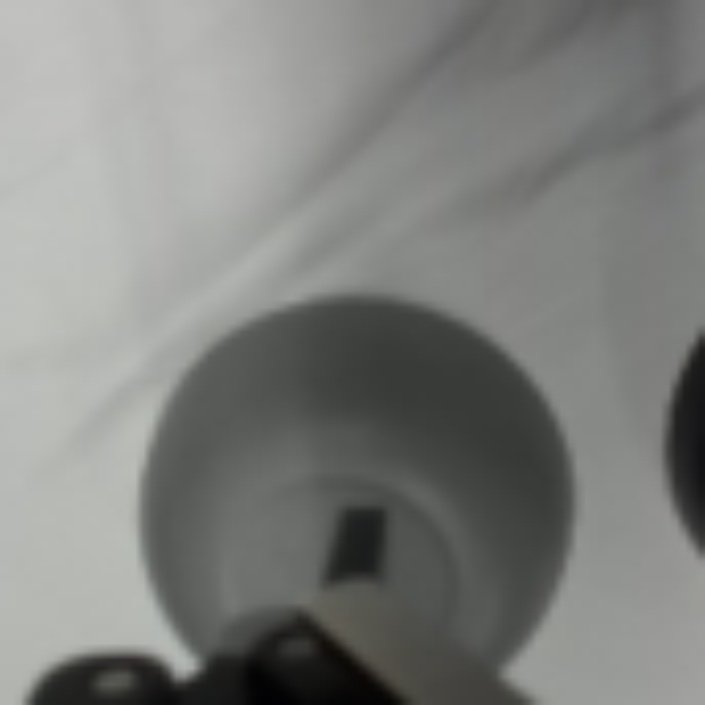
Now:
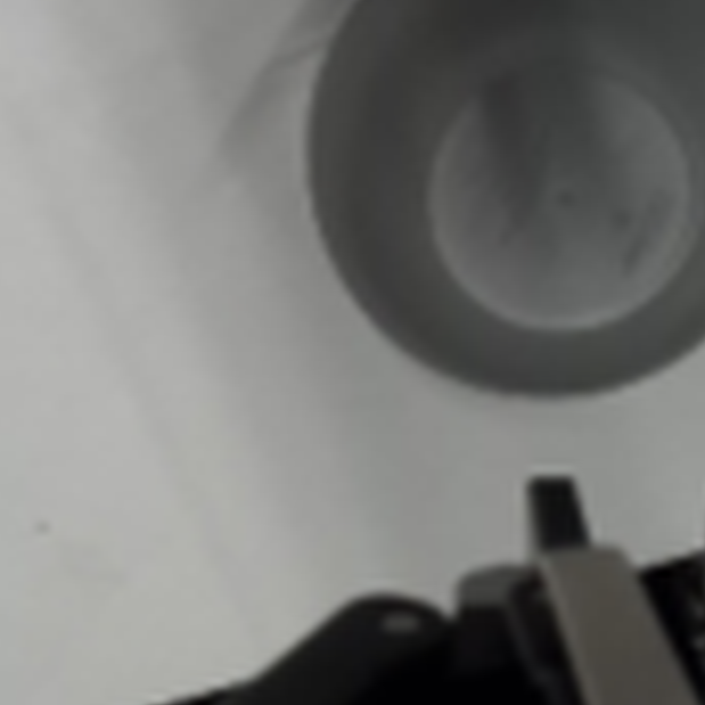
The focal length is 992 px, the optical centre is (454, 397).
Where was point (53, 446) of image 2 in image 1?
out of view
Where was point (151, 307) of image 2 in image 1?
out of view
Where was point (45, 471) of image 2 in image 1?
out of view
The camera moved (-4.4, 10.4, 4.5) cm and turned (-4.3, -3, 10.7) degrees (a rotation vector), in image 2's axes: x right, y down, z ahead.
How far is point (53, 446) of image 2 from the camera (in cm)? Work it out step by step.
Match in image 1: out of view, so can't triangulate
Depth by eye: about 40.7 cm
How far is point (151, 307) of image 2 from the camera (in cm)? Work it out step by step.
Match in image 1: out of view, so can't triangulate
Depth by eye: about 38.5 cm
